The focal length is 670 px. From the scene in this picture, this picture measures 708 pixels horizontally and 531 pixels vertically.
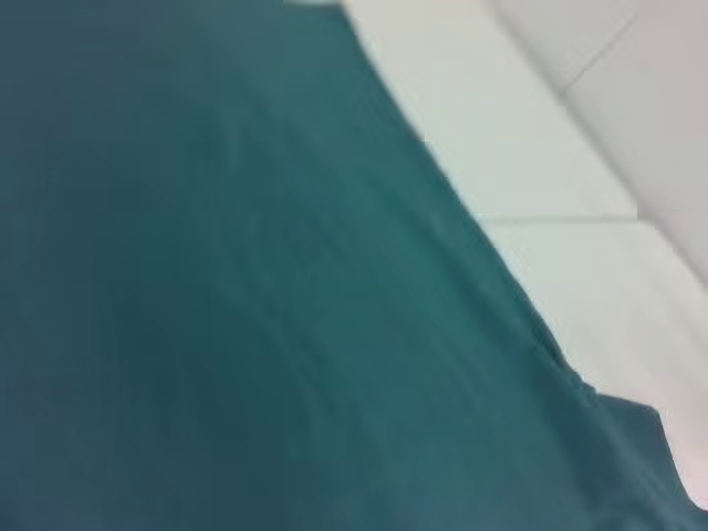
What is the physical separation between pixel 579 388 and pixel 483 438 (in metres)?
0.11

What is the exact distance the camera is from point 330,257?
438mm

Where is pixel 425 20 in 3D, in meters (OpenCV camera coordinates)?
(0.092, -0.293, 0.794)

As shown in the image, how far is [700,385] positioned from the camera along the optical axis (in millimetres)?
626

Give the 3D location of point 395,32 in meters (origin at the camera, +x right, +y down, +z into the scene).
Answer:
(0.052, -0.254, 0.723)

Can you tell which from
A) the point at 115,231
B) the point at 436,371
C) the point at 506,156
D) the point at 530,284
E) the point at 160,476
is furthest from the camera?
the point at 506,156

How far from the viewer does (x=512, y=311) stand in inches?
20.11

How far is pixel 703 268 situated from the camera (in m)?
0.80

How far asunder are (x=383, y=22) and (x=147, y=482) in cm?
57.3

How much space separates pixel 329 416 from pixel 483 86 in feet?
1.75

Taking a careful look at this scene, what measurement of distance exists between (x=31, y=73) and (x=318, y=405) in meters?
0.25

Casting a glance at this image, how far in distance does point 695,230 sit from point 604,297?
25.5 centimetres

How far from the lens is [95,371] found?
302 millimetres

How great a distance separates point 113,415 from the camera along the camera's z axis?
29.4 centimetres

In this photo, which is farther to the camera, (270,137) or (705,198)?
(705,198)

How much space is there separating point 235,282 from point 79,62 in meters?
0.17

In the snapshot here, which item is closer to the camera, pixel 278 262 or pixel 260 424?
pixel 260 424

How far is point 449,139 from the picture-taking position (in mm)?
646

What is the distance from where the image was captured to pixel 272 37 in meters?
0.56

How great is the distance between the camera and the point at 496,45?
0.88 metres

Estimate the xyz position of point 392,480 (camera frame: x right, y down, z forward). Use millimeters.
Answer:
(24, 111, 356)

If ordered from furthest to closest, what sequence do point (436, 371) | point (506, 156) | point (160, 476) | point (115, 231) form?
point (506, 156) → point (436, 371) → point (115, 231) → point (160, 476)

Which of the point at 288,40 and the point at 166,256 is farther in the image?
the point at 288,40
